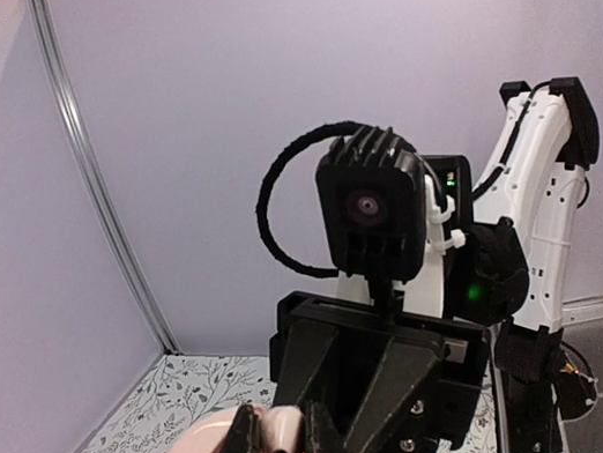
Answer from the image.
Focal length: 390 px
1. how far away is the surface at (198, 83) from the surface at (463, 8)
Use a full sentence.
The 3D distance between the surface at (463, 8) and the surface at (198, 83) comes to 45.8 centimetres.
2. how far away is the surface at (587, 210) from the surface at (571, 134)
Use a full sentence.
The 3D distance between the surface at (571, 134) and the surface at (587, 210) comes to 27.2 centimetres.
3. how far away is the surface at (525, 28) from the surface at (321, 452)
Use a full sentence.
The 3D distance between the surface at (321, 452) and the surface at (525, 28) comes to 61.3 centimetres.
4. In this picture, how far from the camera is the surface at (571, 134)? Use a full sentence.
Measured from the camera, the surface at (571, 134) is 35.0 centimetres away.
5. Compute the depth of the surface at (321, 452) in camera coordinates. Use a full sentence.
In camera coordinates, the surface at (321, 452) has a depth of 7.1 centimetres.
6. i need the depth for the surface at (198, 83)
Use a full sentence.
The camera sees the surface at (198, 83) at a depth of 64.9 centimetres.
